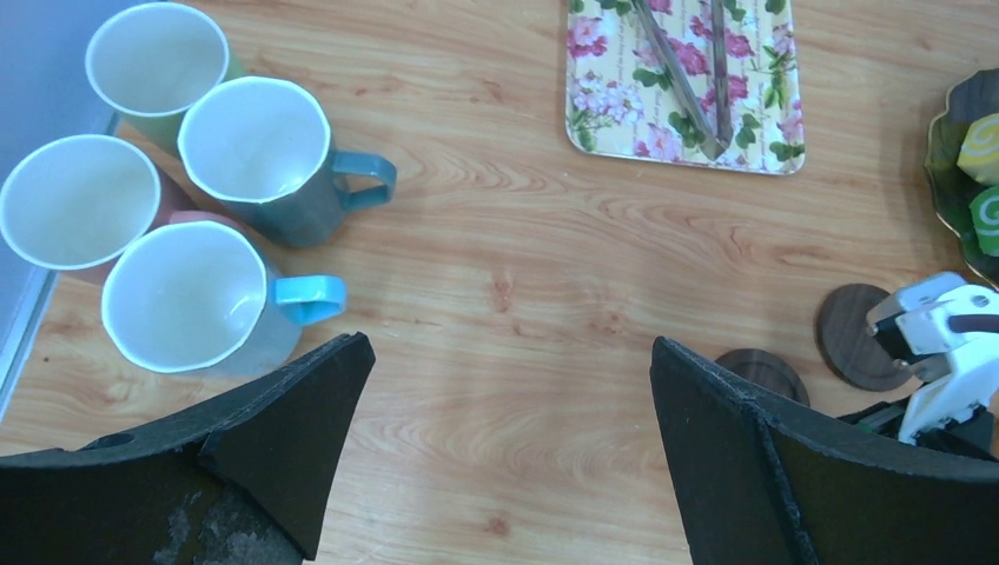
(1) Would the horizontal pixel coordinate of the centre be smaller than that of the mug at (x=262, y=158)?
Solution: no
(2) Would it be wrong to say the dark coaster at (x=758, y=365) is in the left half of the picture?
Solution: yes
